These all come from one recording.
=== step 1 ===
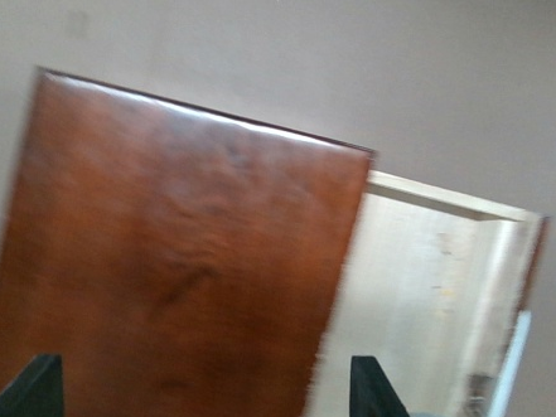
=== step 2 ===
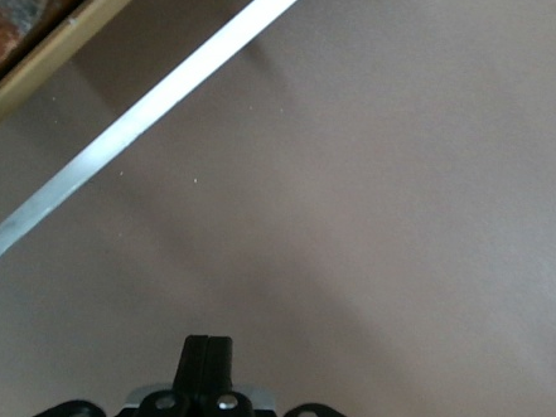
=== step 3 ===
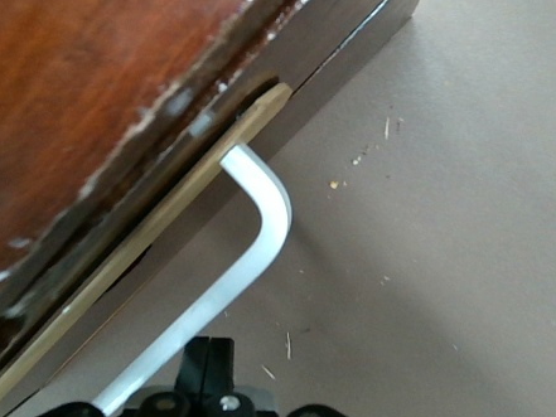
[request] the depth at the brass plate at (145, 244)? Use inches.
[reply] 5.6
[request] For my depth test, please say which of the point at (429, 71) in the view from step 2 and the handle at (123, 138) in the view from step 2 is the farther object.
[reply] point at (429, 71) in the view from step 2
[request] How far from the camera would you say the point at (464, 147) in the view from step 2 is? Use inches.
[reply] 11.4
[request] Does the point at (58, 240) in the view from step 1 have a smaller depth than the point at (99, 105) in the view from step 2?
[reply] no
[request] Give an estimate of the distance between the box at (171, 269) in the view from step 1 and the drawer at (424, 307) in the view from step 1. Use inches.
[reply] 9.9
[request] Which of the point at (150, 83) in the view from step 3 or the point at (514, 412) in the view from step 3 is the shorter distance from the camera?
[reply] point at (150, 83) in the view from step 3
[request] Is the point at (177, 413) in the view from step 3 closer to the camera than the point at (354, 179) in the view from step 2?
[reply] yes
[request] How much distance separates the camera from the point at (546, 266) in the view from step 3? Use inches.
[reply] 10.9
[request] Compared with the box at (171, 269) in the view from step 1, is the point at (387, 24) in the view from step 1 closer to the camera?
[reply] no
